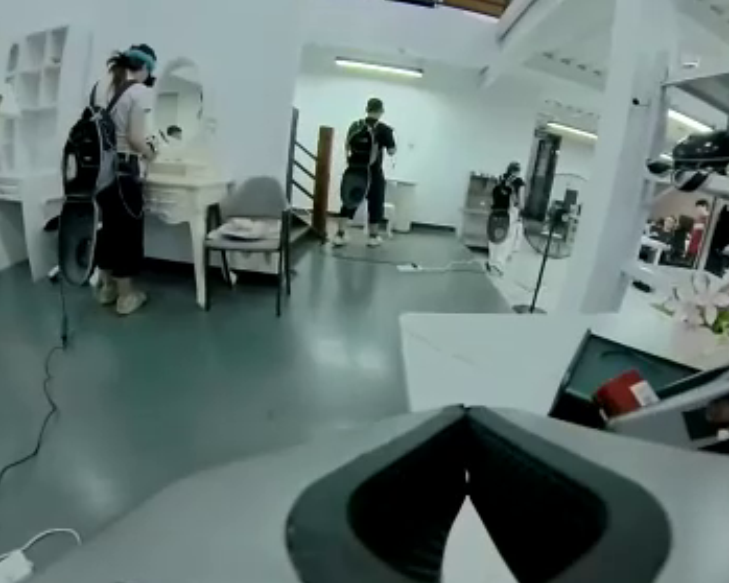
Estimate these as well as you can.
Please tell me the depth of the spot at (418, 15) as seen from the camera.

The camera is 2.72m from the spot at (418, 15).

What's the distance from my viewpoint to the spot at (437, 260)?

Roughly 3.47m from the viewpoint.

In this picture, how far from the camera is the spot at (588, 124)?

Roughly 3.74m.

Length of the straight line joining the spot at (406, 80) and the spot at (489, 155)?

Close to 1.69m.

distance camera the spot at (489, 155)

Estimated at 4.21m.

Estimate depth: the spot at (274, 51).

Its depth is about 1.85m.

